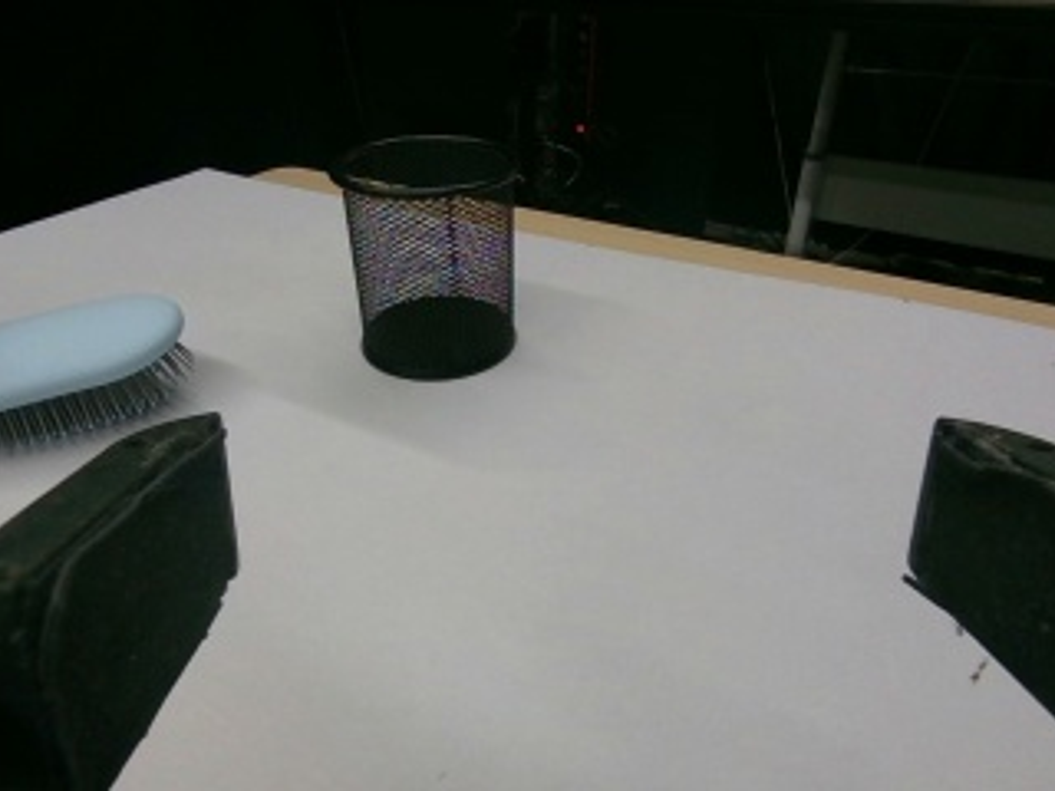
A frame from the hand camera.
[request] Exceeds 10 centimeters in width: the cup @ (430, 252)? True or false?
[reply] False.
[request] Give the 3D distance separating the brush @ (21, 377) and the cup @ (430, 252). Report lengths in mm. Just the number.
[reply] 180
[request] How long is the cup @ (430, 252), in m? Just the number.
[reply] 0.127
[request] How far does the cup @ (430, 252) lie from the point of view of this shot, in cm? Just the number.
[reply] 32.0
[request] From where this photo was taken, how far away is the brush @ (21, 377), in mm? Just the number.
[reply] 299
